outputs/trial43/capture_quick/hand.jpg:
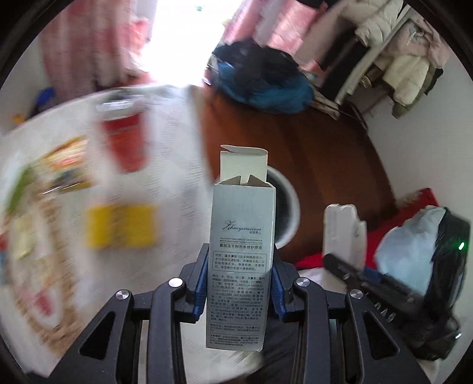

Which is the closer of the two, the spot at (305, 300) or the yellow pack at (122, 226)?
The spot at (305, 300)

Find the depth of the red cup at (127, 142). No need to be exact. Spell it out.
Eighteen centimetres

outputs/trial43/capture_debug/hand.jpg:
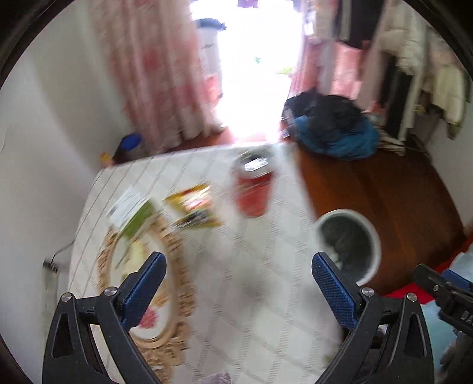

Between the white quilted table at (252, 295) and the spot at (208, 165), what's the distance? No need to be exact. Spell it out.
Thirty centimetres

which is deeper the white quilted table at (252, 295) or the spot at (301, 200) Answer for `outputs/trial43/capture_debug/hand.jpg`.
The spot at (301, 200)

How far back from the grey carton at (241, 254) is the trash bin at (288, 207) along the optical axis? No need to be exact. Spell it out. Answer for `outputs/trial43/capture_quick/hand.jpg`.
Forty-three centimetres

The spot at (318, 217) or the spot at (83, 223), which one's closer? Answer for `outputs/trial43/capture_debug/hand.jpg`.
The spot at (83, 223)

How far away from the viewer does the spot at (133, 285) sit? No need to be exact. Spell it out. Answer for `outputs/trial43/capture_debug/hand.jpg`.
Seven centimetres

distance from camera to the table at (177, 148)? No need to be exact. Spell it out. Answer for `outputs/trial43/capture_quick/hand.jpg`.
Twenty-eight centimetres

